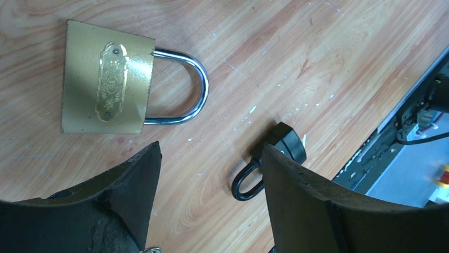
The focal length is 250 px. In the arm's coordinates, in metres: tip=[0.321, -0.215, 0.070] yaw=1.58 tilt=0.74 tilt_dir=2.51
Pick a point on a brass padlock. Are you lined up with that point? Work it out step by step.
Brass padlock: pixel (109, 54)
Spot straight below the gripper: (177, 121)
Offset right in the picture ≈ -0.047 m
Offset up in the picture ≈ 0.053 m
Picture right, in the arm's axes = (cos(yaw), sin(yaw)) = (cos(1.58), sin(1.58)) = (-0.009, 1.000)
Picture up, in the arm's axes = (-sin(yaw), cos(yaw)) = (-1.000, -0.009)
Move = offset right × picture right + offset up × picture up = -0.047 × (-0.009, 1.000) + 0.053 × (-1.000, -0.009) = (-0.053, -0.047) m
Goal = tip + move = (0.321, -0.215) + (-0.053, -0.047) = (0.268, -0.262) m
Length of the move = √((-0.053)² + (-0.047)²) = 0.071 m
Lined up (within 0.02 m)? 0.071 ≥ 0.02, so no
